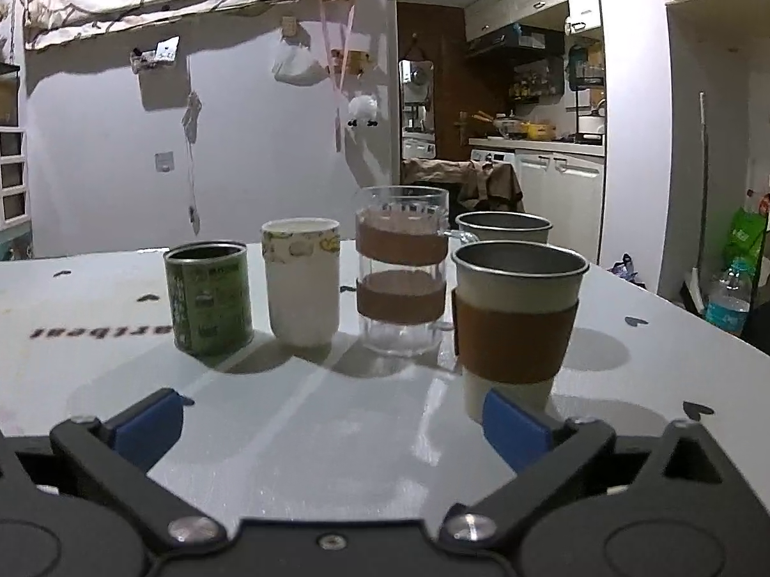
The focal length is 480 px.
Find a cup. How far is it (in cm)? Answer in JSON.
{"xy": [300, 248], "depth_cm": 35.8}
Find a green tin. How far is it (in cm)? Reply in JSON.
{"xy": [207, 273], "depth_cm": 36.6}
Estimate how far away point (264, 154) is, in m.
1.30
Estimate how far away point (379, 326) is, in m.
0.38
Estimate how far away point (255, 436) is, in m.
0.27
